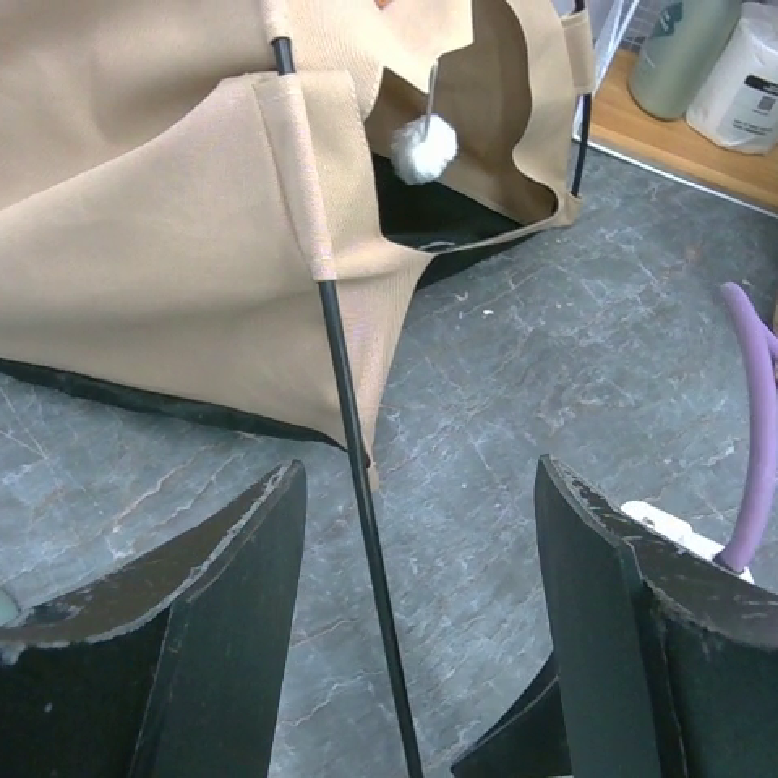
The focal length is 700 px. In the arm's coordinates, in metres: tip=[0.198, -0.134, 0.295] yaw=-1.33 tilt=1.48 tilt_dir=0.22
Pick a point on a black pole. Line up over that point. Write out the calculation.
Black pole: pixel (282, 47)
Spot straight below the gripper: (317, 713)
Error right in the image ~ -0.048 m
Error up in the image ~ 0.162 m
Image right, in the arm's axes = (cos(yaw), sin(yaw)) = (cos(-1.33), sin(-1.33)) = (0.238, -0.971)
Image up, in the arm's axes = (-sin(yaw), cos(yaw)) = (0.971, 0.238)
Move = error right * image right + error up * image up = -0.048 * (0.238, -0.971) + 0.162 * (0.971, 0.238) = (0.146, 0.085) m
Goal = tip + move = (0.198, -0.134) + (0.146, 0.085) = (0.344, -0.049) m
Distance to move = sqrt(0.146**2 + 0.085**2) = 0.169 m
Lined up before the move (within 0.02 m)? 0.169 >= 0.02, so no
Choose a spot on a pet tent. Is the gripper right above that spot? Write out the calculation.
Pet tent: pixel (72, 190)
Spot straight below the gripper: (317, 713)
Error right in the image ~ -0.128 m
Error up in the image ~ 0.156 m
Image right, in the arm's axes = (cos(yaw), sin(yaw)) = (cos(-1.33), sin(-1.33)) = (0.238, -0.971)
Image up, in the arm's axes = (-sin(yaw), cos(yaw)) = (0.971, 0.238)
Move = error right * image right + error up * image up = -0.128 * (0.238, -0.971) + 0.156 * (0.971, 0.238) = (0.121, 0.161) m
Goal = tip + move = (0.198, -0.134) + (0.121, 0.161) = (0.319, 0.027) m
Distance to move = sqrt(0.121**2 + 0.161**2) = 0.201 m
Lined up (within 0.02 m)? 0.201 >= 0.02, so no
